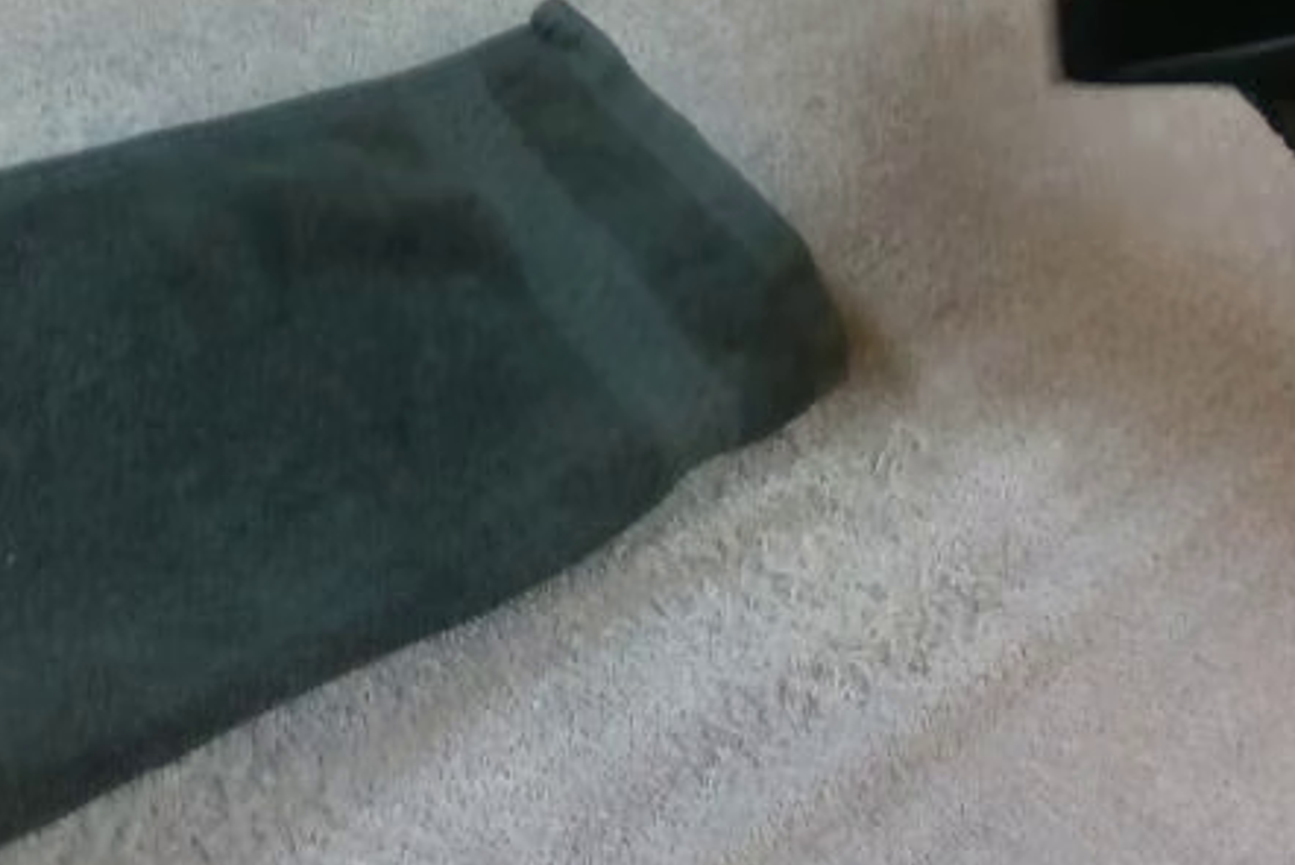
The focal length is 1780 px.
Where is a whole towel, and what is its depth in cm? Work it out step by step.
Location: (191, 441)
Edges: (109, 146), (356, 664)
Size in pixels = sqrt((356 - 109)^2 + (664 - 146)^2) = 574 px
Actual size: about 13.6 cm
Distance from the camera = focal length * actual size / size in pixels = 1780 * 13.6 / 574 = 42.2 cm
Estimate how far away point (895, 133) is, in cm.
53.9
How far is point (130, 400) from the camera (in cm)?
39.2
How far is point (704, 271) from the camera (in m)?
0.475
